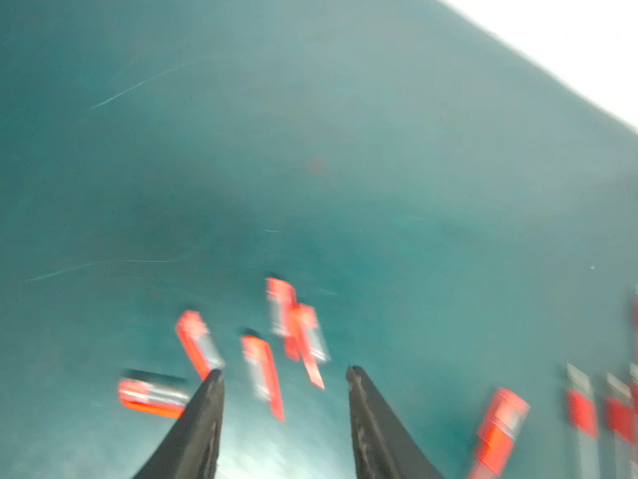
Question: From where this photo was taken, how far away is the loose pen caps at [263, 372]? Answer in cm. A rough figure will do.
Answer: 18 cm

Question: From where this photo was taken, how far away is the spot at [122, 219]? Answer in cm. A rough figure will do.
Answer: 16 cm

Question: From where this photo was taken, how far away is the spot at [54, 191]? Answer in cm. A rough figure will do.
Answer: 15 cm

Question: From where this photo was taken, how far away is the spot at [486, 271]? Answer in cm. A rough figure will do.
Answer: 30 cm

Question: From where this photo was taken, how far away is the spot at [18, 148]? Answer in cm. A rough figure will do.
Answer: 14 cm

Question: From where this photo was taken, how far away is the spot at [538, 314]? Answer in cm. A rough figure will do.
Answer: 32 cm

